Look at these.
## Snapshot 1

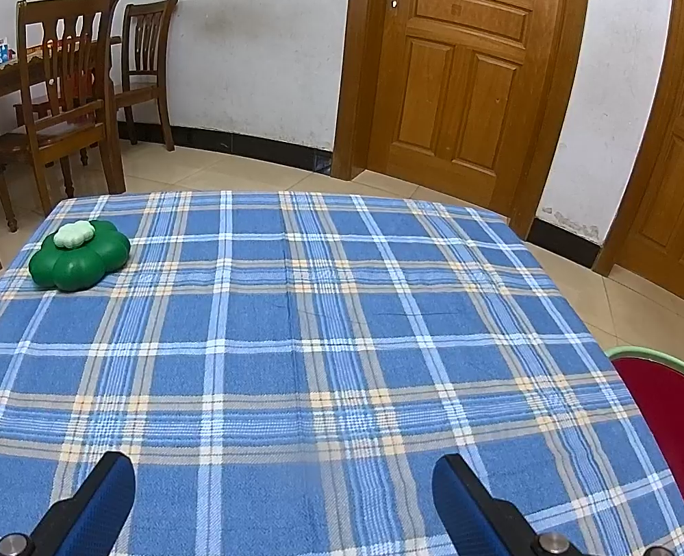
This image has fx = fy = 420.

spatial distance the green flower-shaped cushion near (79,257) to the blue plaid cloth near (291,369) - 8.1 inches
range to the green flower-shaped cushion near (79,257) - 11.9 inches
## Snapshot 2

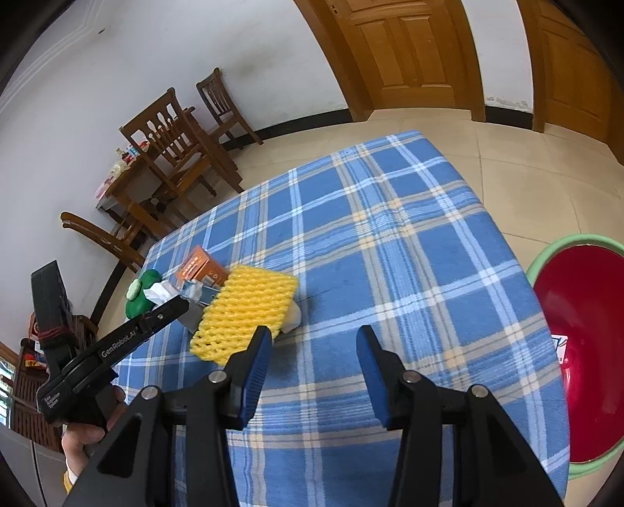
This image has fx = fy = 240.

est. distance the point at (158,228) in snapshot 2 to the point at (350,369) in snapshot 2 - 60.8 inches
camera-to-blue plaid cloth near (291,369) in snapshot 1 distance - 10.6 inches
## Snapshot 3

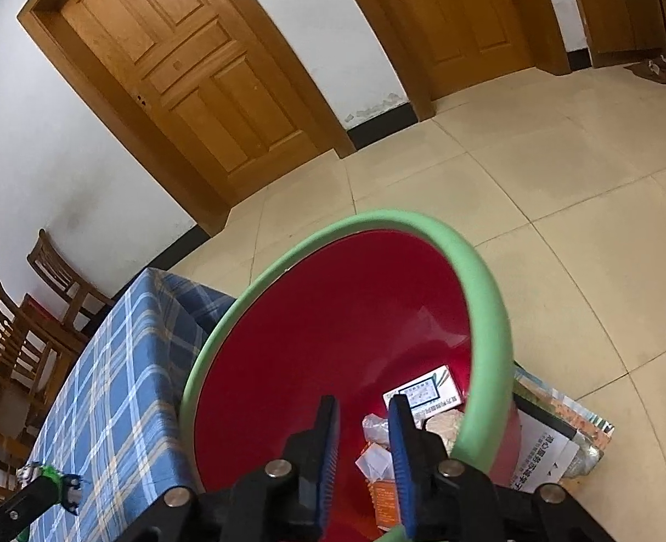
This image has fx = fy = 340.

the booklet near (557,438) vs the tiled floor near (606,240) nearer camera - the booklet
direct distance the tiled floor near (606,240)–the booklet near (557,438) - 26.0 inches
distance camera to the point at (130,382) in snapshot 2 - 9.9 inches
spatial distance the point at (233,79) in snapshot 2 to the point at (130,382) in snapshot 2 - 89.5 inches
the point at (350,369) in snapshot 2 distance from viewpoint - 6.1 inches
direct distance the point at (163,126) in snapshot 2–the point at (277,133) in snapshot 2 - 48.0 inches
